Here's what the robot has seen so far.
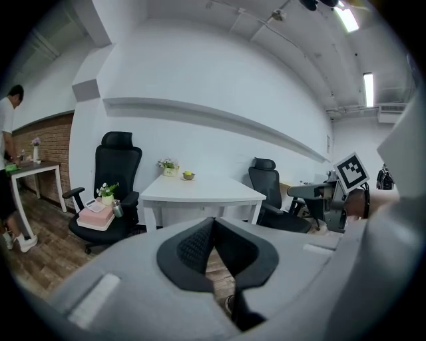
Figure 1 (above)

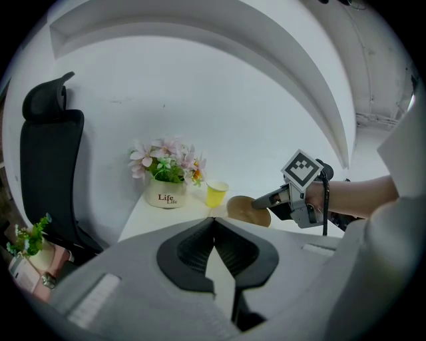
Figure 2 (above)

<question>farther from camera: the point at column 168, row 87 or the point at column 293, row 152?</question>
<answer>the point at column 293, row 152</answer>
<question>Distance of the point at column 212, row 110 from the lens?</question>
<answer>approx. 31.7 cm</answer>
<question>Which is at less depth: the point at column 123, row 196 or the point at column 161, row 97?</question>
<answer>the point at column 161, row 97</answer>
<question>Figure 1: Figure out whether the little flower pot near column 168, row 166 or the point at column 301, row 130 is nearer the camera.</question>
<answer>the little flower pot near column 168, row 166</answer>
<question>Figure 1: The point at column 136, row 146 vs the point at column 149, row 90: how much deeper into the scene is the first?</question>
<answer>approx. 18.3 cm</answer>
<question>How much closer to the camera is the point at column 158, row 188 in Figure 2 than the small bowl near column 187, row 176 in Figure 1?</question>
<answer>61.0 cm</answer>
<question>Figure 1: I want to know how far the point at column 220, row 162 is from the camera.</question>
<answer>approx. 117.2 cm</answer>
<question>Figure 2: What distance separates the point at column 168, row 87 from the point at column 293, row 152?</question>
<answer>approx. 70.1 cm</answer>
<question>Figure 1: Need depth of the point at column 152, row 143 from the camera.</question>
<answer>approx. 91.6 cm</answer>
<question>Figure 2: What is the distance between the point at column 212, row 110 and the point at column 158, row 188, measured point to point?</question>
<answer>approx. 29.9 cm</answer>
